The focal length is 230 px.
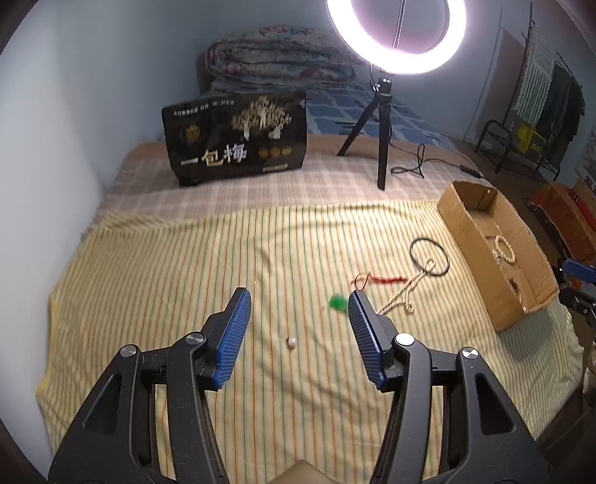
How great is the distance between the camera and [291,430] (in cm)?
16.5

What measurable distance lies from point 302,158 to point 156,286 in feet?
1.051

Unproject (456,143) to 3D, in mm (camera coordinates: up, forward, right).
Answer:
(854, 1566, 1395)

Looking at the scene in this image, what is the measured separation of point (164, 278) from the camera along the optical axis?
0.817 ft

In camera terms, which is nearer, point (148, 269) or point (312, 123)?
point (148, 269)

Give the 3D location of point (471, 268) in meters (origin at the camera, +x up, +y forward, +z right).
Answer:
(-0.043, 0.286, 0.268)

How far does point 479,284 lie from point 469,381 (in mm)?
310

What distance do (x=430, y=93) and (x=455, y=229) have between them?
1767 mm

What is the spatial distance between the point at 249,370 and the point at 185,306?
0.100 m

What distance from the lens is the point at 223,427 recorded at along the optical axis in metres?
0.159

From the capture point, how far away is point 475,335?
0.735 feet

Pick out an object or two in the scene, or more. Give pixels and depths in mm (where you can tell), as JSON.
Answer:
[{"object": "ring light", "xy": [396, 34]}, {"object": "small tripod", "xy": [380, 148], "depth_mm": 383}, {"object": "small pale bead", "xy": [291, 342], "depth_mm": 222}, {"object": "black printed bag", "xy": [237, 138], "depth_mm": 345}, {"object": "cream bead strand", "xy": [401, 295]}, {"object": "green tuft", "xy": [338, 301], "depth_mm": 255}]

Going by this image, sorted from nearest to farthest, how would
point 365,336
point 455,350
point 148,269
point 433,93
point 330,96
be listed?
point 365,336, point 455,350, point 148,269, point 330,96, point 433,93

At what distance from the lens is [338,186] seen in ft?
1.297

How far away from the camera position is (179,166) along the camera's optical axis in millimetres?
333

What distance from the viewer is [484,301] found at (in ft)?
0.832

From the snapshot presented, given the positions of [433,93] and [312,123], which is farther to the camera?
[433,93]

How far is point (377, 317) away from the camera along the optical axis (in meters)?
0.090
